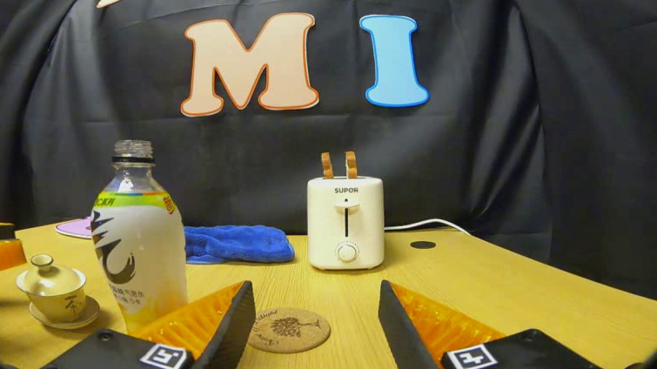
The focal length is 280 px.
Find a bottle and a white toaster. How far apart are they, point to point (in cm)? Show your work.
Bottle: pixel (135, 214), depth ~ 12.7 cm
White toaster: pixel (344, 199), depth ~ 47.9 cm
Difference in the image plane ~ 14.4 cm
Depth difference = 47.9 - 12.7 = 35.2 cm
Distance = sqrt(difference in the image plane**2 + depth difference**2) = sqrt(14.4**2 + 35.2**2) = 38.0 cm
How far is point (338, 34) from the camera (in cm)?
74.3
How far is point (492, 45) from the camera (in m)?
0.73
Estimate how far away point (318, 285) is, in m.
0.39
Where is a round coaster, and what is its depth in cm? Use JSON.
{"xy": [290, 330], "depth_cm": 25.3}
